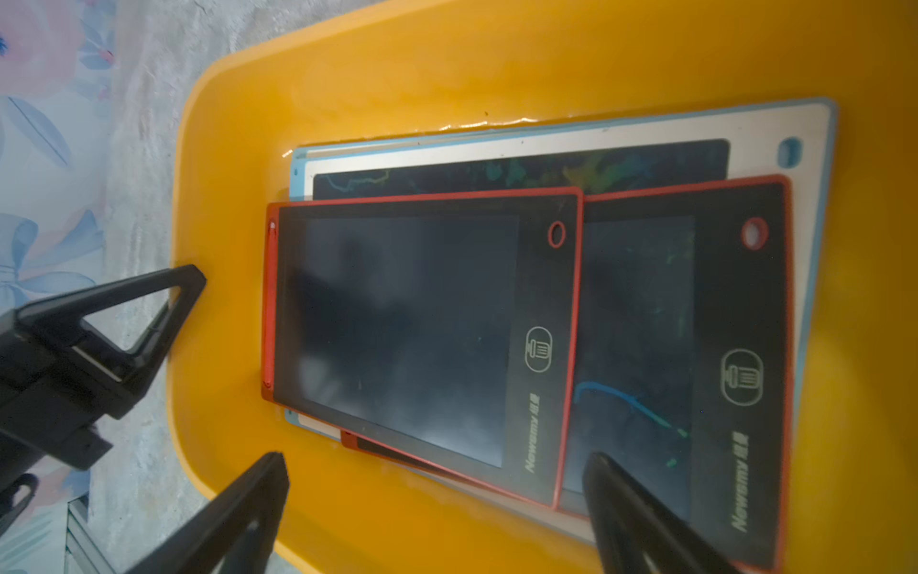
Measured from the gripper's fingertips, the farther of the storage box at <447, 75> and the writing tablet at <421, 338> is the storage box.
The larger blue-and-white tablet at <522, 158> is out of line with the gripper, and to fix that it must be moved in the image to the left.
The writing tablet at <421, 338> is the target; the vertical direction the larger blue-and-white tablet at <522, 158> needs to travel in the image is down.
